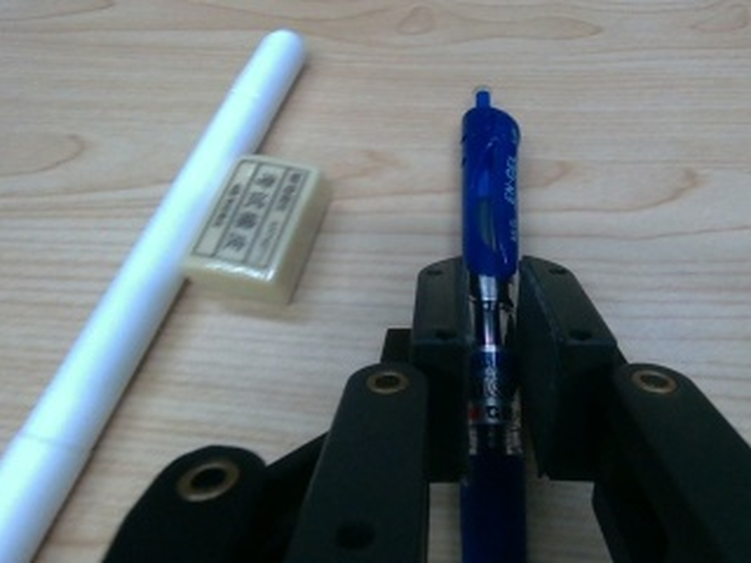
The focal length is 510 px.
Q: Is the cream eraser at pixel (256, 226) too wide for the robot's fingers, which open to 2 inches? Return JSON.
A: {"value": false}
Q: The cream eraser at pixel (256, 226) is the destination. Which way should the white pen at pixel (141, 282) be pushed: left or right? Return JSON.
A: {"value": "right"}
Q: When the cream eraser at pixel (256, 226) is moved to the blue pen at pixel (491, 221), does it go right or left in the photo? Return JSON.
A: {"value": "right"}
